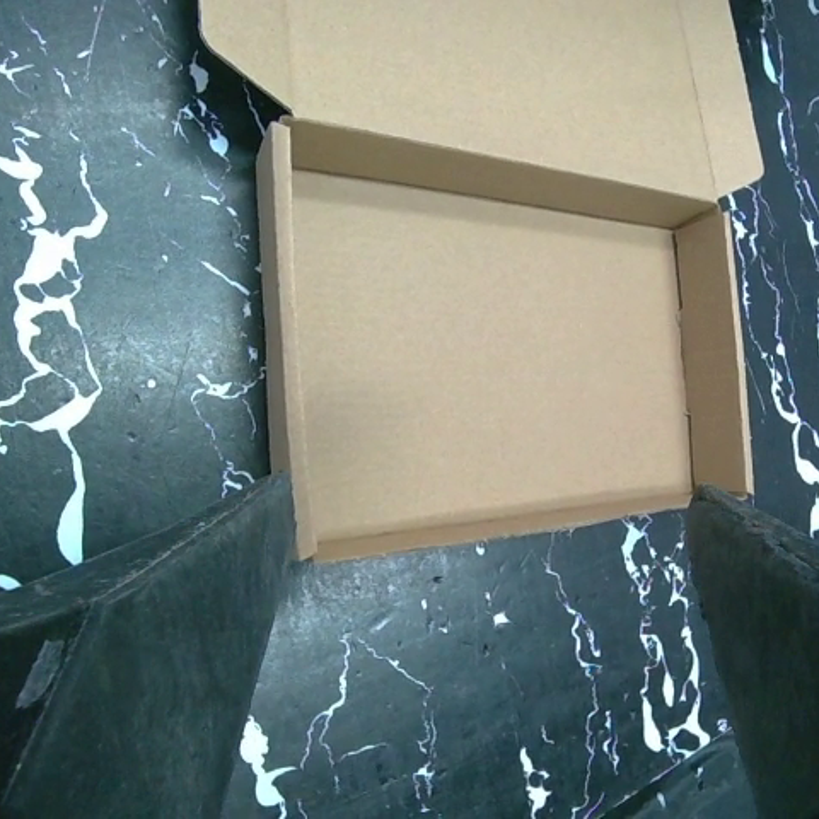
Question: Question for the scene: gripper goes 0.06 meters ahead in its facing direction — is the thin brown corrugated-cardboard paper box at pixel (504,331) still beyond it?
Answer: Yes.

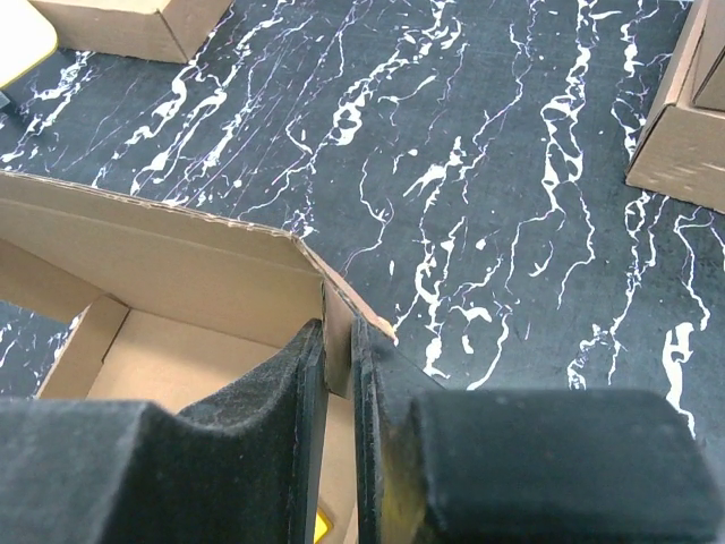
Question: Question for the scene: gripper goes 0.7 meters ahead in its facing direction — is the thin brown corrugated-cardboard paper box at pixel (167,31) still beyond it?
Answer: No.

